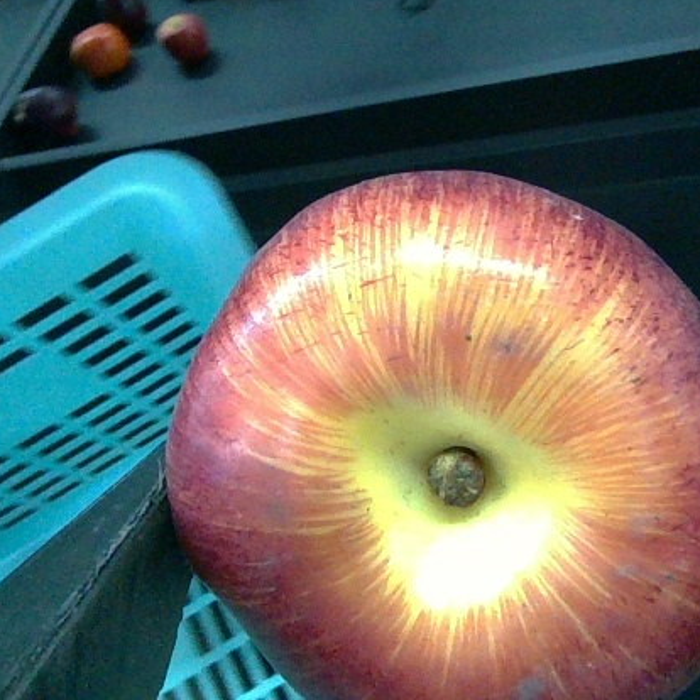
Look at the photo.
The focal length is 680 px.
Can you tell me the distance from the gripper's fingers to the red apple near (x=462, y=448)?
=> I estimate 25 mm.
